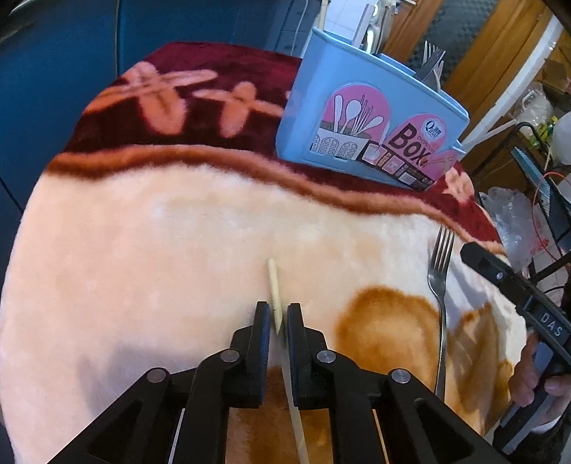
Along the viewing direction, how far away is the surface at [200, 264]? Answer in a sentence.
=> The distance between the lens and the surface at [200, 264] is 0.124 meters.
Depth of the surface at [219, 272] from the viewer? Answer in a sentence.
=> From the viewpoint of this photo, the surface at [219, 272] is 0.125 meters away.
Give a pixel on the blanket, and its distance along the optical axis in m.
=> [170, 234], 0.126 meters
